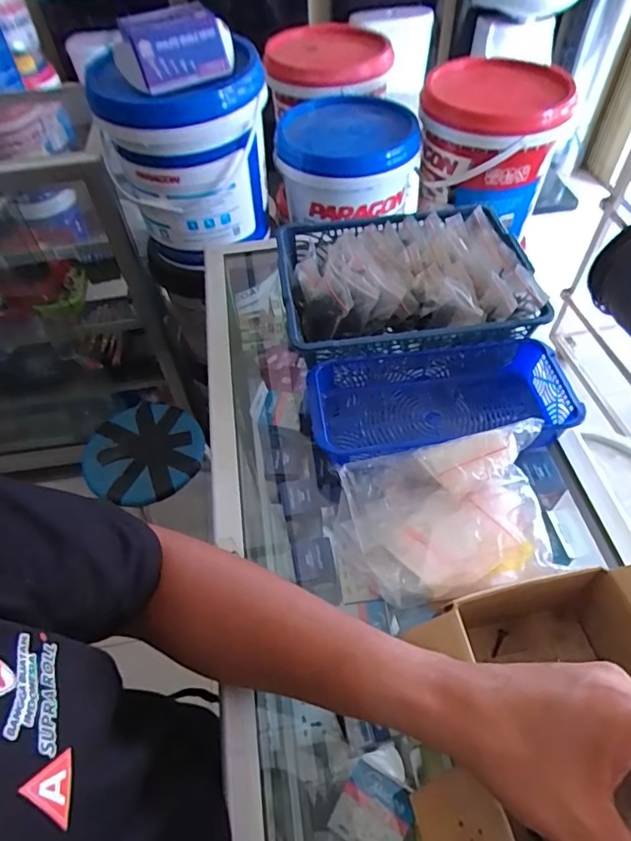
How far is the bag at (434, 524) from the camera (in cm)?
45.8
